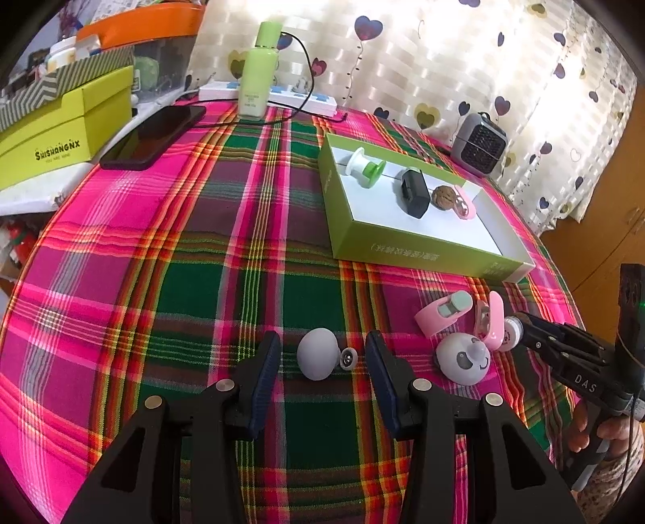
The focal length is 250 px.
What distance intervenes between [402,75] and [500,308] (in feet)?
1.848

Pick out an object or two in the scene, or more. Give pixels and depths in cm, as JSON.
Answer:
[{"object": "grey knob", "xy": [319, 354], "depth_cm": 10.8}]

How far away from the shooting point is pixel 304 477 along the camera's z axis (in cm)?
8.8

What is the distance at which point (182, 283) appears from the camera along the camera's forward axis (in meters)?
0.130

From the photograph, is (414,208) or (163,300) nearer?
(163,300)

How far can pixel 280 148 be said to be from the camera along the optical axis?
251 millimetres

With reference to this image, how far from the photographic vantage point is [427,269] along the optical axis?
19.0cm

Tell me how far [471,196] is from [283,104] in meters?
0.334

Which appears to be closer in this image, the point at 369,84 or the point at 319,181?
the point at 319,181

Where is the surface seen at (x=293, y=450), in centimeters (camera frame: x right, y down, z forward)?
(-1.4, 8.3, 9.5)

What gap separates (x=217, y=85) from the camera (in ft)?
1.081

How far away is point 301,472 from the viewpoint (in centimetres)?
8.9

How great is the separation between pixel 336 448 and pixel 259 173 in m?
0.223

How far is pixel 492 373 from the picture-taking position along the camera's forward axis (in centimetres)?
14.8

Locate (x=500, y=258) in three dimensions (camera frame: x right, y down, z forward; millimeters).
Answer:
(163, -15, 185)

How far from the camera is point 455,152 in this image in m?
0.428

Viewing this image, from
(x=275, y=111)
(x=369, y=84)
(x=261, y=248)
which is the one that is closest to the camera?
(x=261, y=248)

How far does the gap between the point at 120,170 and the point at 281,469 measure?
280mm
